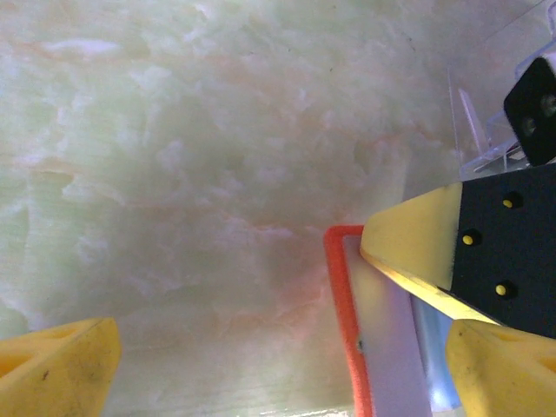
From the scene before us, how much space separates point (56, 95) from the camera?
14.6 cm

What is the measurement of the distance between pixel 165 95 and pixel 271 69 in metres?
0.062

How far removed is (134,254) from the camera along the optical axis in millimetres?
146

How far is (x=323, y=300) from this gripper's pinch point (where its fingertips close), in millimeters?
87

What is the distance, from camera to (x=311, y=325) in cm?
17.2

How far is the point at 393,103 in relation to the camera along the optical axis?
225mm

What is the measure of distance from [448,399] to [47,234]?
205mm

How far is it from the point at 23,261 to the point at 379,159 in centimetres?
18.7

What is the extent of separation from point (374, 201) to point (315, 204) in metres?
0.041

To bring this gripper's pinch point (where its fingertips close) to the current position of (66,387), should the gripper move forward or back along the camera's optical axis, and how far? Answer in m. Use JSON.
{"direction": "back", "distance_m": 0.022}

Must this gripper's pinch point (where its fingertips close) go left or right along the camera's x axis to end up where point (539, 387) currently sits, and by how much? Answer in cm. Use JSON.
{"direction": "right", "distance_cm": 4.6}

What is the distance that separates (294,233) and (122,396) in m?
0.103

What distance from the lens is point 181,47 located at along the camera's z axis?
0.567 ft

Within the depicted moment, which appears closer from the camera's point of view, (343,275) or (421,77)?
(343,275)

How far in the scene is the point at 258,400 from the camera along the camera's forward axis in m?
0.155

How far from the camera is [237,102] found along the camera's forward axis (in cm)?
18.0

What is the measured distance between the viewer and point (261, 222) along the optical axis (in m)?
0.172

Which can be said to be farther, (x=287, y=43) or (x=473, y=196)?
(x=287, y=43)

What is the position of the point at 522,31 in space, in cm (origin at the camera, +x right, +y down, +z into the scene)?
(22.1, -16.0, 30.6)

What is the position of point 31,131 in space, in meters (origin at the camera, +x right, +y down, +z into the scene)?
(-0.102, -0.032, 0.140)

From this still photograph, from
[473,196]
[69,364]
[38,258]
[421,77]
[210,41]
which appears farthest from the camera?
[421,77]

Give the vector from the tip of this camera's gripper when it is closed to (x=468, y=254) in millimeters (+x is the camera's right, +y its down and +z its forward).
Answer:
(59, -15, 12)

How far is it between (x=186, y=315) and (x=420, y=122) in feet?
0.629

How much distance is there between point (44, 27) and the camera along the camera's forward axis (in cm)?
14.9

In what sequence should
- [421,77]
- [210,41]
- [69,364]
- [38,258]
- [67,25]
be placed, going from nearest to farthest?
[69,364]
[38,258]
[67,25]
[210,41]
[421,77]

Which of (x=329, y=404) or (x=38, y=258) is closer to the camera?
(x=38, y=258)

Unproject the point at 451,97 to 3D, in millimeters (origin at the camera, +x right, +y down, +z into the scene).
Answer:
(128, -81, 250)
